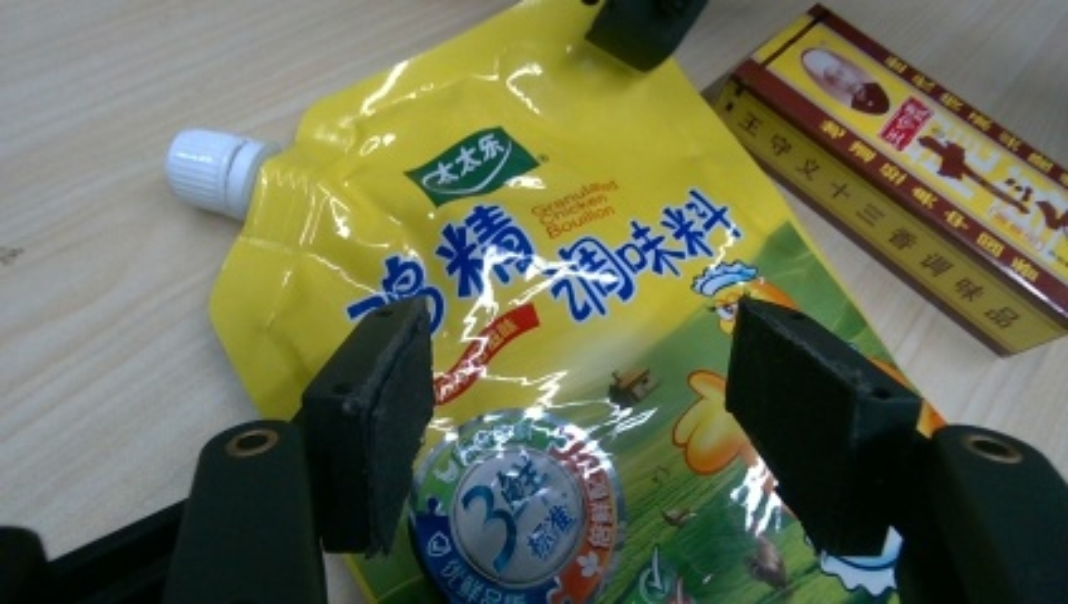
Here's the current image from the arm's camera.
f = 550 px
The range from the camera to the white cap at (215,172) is one hundred thirty-three millimetres.
